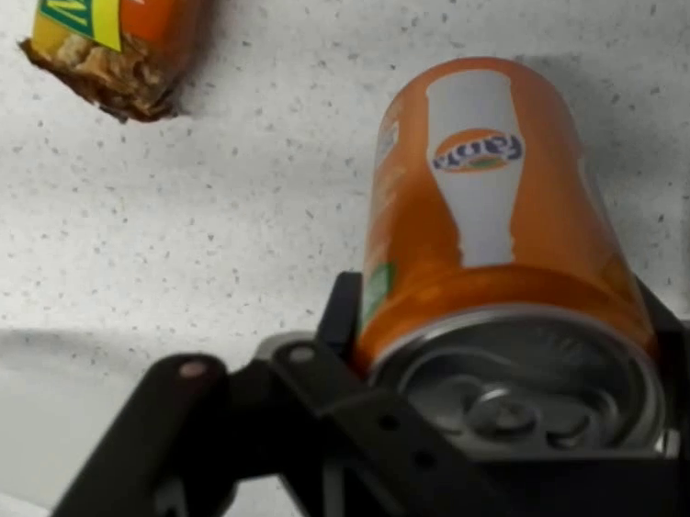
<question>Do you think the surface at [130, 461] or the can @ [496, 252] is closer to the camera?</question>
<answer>surface at [130, 461]</answer>
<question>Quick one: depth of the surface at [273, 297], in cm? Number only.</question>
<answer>26.9</answer>
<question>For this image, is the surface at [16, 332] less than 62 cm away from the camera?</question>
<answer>yes</answer>
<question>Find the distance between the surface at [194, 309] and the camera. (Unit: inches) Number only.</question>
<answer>10.8</answer>
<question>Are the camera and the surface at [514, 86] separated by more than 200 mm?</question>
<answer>no</answer>
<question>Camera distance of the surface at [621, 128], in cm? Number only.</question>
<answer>22.2</answer>
